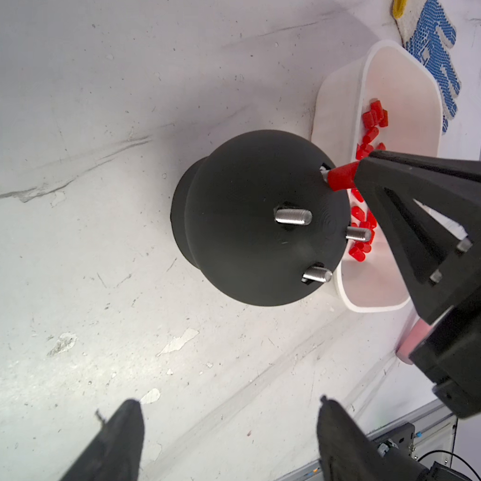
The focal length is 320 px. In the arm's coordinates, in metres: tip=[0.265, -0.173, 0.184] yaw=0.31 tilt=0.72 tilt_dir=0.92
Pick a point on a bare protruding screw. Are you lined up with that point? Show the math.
Bare protruding screw: at (294, 216)
Going straight down, the gripper lands at: (102, 297)
Error right in the picture ≈ 0.073 m
Error up in the picture ≈ 0.055 m
Picture right, in the arm's axes = (cos(yaw), sin(yaw)) = (cos(0.31), sin(0.31)) = (0.952, 0.305)
Picture up, in the arm's axes = (-sin(yaw), cos(yaw)) = (-0.305, 0.952)
Move = error right · picture right + error up · picture up = 0.073 · (0.952, 0.305) + 0.055 · (-0.305, 0.952) = (0.053, 0.075) m
Goal = tip + move = (0.265, -0.173) + (0.053, 0.075) = (0.318, -0.098) m
Length of the move = √(0.053² + 0.075²) = 0.092 m
Lined up (within 0.02 m)? 0.092 ≥ 0.02, so no
